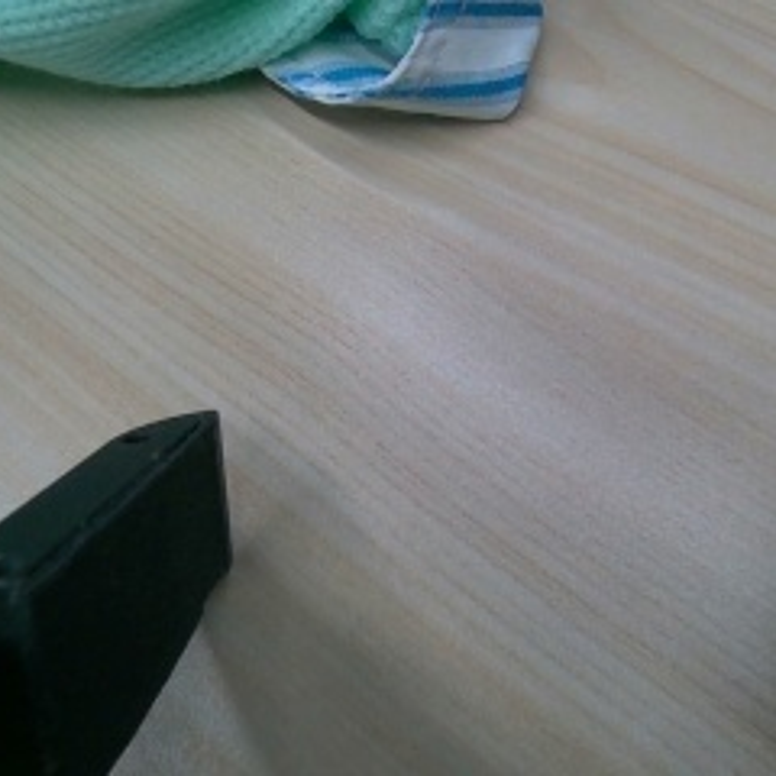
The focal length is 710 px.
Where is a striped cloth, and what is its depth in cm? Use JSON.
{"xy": [457, 75], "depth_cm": 13.0}
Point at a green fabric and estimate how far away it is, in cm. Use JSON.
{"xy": [105, 40], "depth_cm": 12.9}
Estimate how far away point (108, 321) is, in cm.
11.6
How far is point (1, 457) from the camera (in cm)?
10.5
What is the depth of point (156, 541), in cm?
6.5
